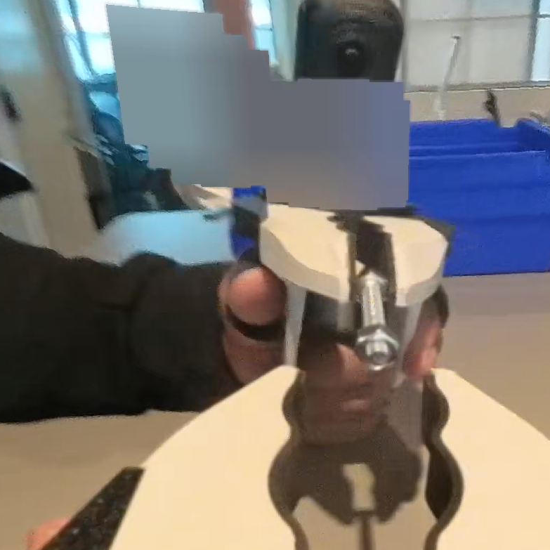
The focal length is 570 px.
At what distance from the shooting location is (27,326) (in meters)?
0.349

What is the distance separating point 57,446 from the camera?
0.321 metres

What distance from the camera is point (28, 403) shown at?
0.348m

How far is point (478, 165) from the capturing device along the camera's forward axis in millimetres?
456

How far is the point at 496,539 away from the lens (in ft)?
0.225

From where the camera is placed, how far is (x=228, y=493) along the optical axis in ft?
0.273

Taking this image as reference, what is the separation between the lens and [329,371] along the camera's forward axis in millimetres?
236

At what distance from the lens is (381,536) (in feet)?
0.725
